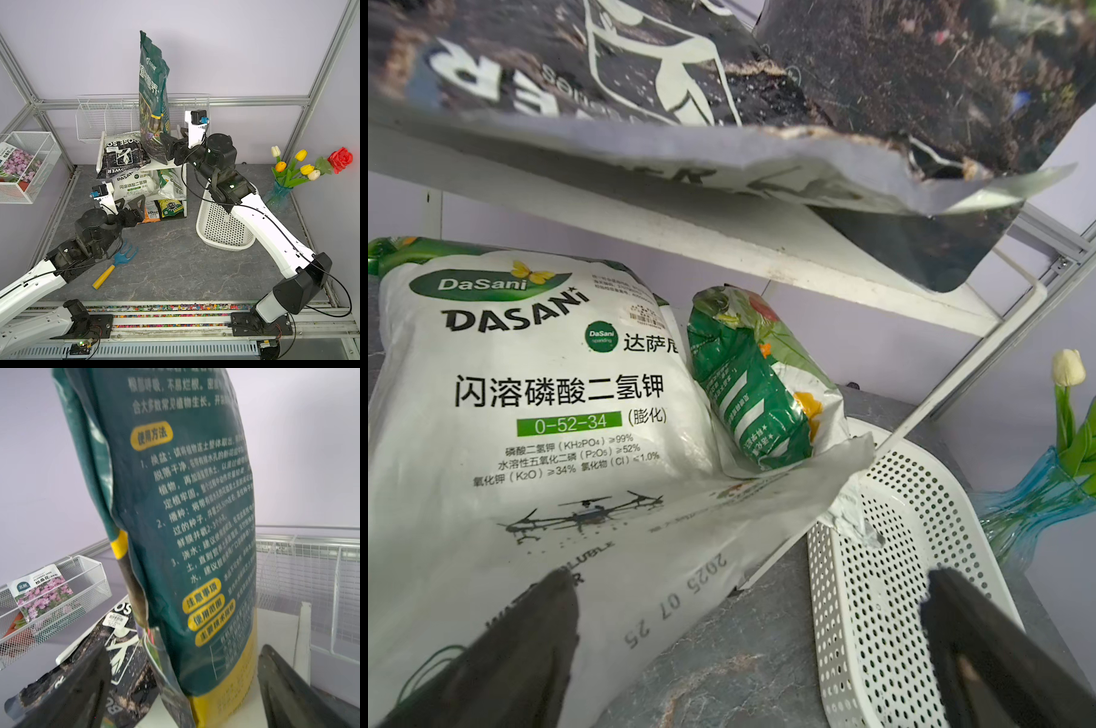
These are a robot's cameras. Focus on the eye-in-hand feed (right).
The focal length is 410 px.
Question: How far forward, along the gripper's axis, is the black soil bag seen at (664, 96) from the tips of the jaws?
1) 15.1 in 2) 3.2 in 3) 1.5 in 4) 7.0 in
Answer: 2

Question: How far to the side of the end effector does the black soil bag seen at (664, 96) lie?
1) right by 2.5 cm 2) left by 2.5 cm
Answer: 2

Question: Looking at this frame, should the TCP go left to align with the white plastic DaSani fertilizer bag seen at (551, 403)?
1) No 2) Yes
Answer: 2

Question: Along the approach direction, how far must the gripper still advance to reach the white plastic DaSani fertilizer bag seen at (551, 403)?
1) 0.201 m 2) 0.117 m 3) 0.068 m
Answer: 2

